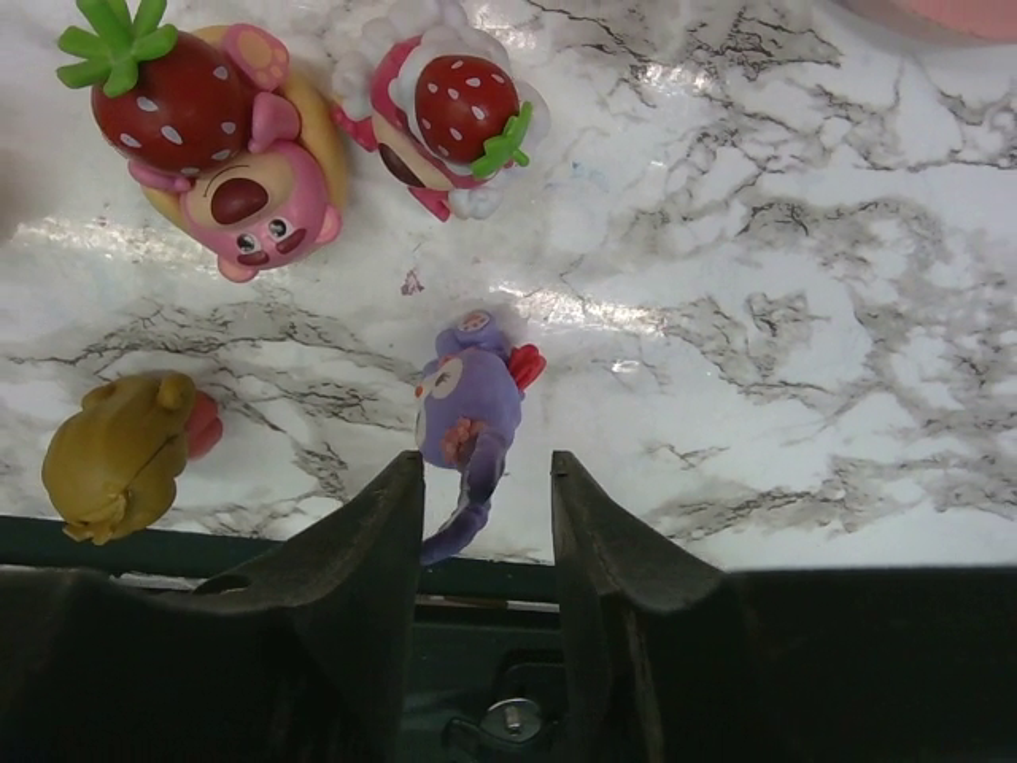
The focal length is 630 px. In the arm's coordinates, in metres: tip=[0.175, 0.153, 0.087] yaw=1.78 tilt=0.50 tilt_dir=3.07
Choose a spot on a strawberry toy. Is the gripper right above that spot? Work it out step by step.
Strawberry toy: at (170, 99)
Where the gripper would land: (487, 467)
Offset right in the picture ~ -0.061 m
Offset up in the picture ~ 0.083 m
Picture right, in the arm's axes = (cos(yaw), sin(yaw)) = (cos(1.78), sin(1.78)) = (-0.208, 0.978)
Picture up, in the arm's axes = (-sin(yaw), cos(yaw)) = (-0.978, -0.208)
Move = offset right * picture right + offset up * picture up = -0.061 * (-0.208, 0.978) + 0.083 * (-0.978, -0.208) = (-0.068, -0.077) m
Goal = tip + move = (0.175, 0.153) + (-0.068, -0.077) = (0.107, 0.076) m
Length of the move = sqrt((-0.068)**2 + (-0.077)**2) = 0.103 m
Lined up (within 0.02 m)? 0.103 >= 0.02, so no
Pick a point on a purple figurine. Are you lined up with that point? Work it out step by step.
Purple figurine: at (471, 396)
Where the gripper would land: (487, 467)
Offset right in the picture ~ -0.002 m
Offset up in the picture ~ 0.011 m
Picture right, in the arm's axes = (cos(yaw), sin(yaw)) = (cos(1.78), sin(1.78)) = (-0.208, 0.978)
Picture up, in the arm's axes = (-sin(yaw), cos(yaw)) = (-0.978, -0.208)
Move = offset right * picture right + offset up * picture up = -0.002 * (-0.208, 0.978) + 0.011 * (-0.978, -0.208) = (-0.010, -0.004) m
Goal = tip + move = (0.175, 0.153) + (-0.010, -0.004) = (0.165, 0.149) m
Length of the move = sqrt((-0.010)**2 + (-0.004)**2) = 0.011 m
Lined up (within 0.02 m)? 0.011 < 0.02, so yes
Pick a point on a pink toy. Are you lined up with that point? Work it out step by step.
Pink toy: at (433, 96)
Where the gripper would land: (487, 467)
Offset right in the picture ~ -0.008 m
Offset up in the picture ~ 0.081 m
Picture right, in the arm's axes = (cos(yaw), sin(yaw)) = (cos(1.78), sin(1.78)) = (-0.208, 0.978)
Picture up, in the arm's axes = (-sin(yaw), cos(yaw)) = (-0.978, -0.208)
Move = offset right * picture right + offset up * picture up = -0.008 * (-0.208, 0.978) + 0.081 * (-0.978, -0.208) = (-0.078, -0.025) m
Goal = tip + move = (0.175, 0.153) + (-0.078, -0.025) = (0.097, 0.128) m
Length of the move = sqrt((-0.078)**2 + (-0.025)**2) = 0.082 m
Lined up (within 0.02 m)? 0.082 >= 0.02, so no
